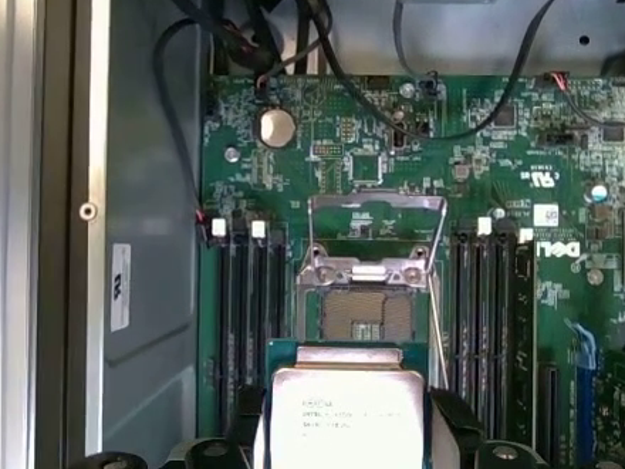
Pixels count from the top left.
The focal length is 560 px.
The cpu at 343,441 sits 13.9 cm from the camera.
As for the point at 453,432 and the point at 600,367, the farther away is the point at 600,367.
The image puts the point at 128,326 at a depth of 20.6 cm.
The range from the camera to the point at 468,300 is 29.9 cm.
From where the picture was taken, the point at 367,375 is about 14.2 cm away.
Along the optical axis, the point at 566,29 is offset behind the point at 77,66 by 16.3 cm.
